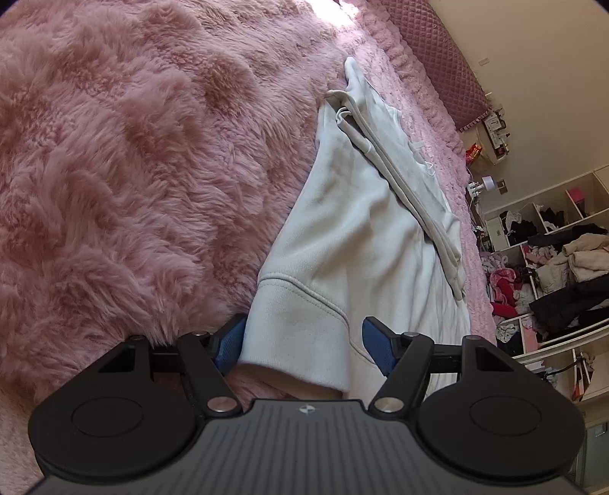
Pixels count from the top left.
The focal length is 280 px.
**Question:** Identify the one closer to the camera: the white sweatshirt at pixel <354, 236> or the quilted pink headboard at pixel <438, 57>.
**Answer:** white sweatshirt

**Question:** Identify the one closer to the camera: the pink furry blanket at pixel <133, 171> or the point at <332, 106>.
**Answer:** pink furry blanket at pixel <133, 171>

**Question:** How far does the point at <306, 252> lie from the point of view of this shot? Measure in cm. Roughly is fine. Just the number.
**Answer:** 16

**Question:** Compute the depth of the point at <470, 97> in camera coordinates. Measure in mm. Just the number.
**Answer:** 1639

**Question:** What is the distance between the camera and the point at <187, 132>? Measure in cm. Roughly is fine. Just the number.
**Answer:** 13

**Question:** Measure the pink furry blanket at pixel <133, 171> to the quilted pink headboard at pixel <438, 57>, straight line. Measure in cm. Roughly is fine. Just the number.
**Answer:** 220

